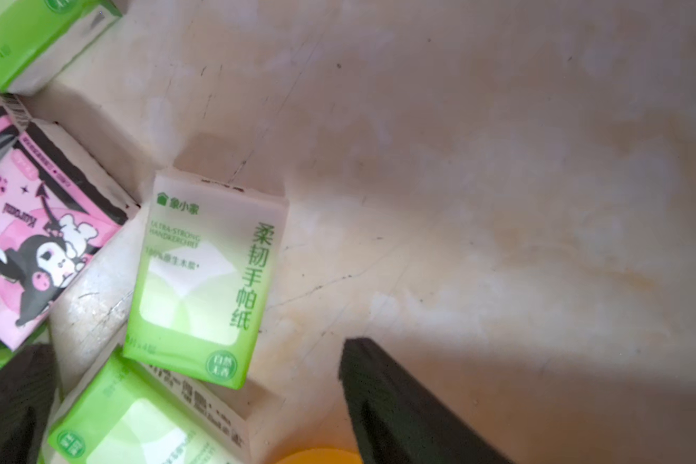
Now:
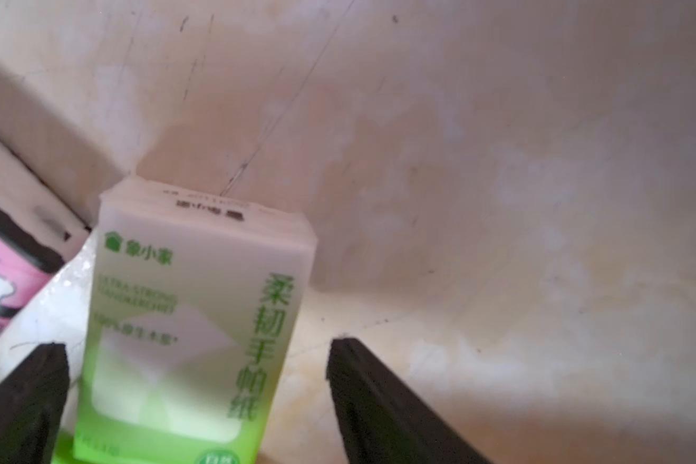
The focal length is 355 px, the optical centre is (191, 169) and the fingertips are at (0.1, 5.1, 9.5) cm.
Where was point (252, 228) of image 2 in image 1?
[250, 195]
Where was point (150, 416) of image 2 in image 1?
[178, 322]
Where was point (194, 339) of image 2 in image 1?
[210, 266]
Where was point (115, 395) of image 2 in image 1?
[156, 305]
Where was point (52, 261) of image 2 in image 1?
[121, 216]
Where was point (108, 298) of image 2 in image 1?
[156, 236]
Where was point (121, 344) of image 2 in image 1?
[162, 268]
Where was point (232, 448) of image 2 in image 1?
[232, 350]
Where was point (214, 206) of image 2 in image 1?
[225, 184]
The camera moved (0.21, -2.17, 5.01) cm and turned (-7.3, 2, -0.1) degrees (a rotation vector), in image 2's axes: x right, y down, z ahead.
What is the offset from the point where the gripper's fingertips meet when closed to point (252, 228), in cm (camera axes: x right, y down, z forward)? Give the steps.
In image 1: (250, 195)
Lens distortion: small
Without the rotation = (250, 195) rotated by (7.3, -2, 0.1) degrees = (237, 150)
Disparity in y = 150 - 228 = -78 px
Pixels from centre = 150 - 169 = -19 px
Depth = (focal length · move down - pixels from centre · move ahead) / disparity = (355 · (-2.17) - (-19) · 5.01) / (-78) = (-770.35 - (-95.19)) / (-78) = -675.16 / (-78) = 8.7 cm
Right of the camera = (x - centre x) · depth / focal length = (252 - 191) · 8.7 / 355 = 1.5 cm
Down from the camera = (y - centre y) · depth / focal length = (228 - 169) · 8.7 / 355 = 1.4 cm
Offset = (right, down, depth) - fingertips = (1.5, 1.4, 8.7) - (0.1, 5.1, 9.5) = (1.4, -3.7, -0.8) cm
Between the fingers? no
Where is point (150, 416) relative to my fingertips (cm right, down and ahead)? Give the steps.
In image 1: (178, 322)
Lens distortion: small
Without the rotation = (178, 322) rotated by (7.3, -2, 0.1) degrees = (166, 271)
Disparity in y = 271 - 416 = -145 px
Pixels from centre = 271 - 169 = 102 px
Depth = (focal length · move down - pixels from centre · move ahead) / disparity = (355 · (-2.17) - 102 · 5.01) / (-145) = (-770.35 - 511.02) / (-145) = -1281.37 / (-145) = 8.8 cm
Right of the camera ≈ -1.0 cm
Down from the camera ≈ 5.7 cm
Offset = (right, down, depth) - fingertips = (-1.0, 5.7, 8.8) - (0.1, 5.1, 9.5) = (-1.1, 0.6, -0.7) cm
Between the fingers? yes
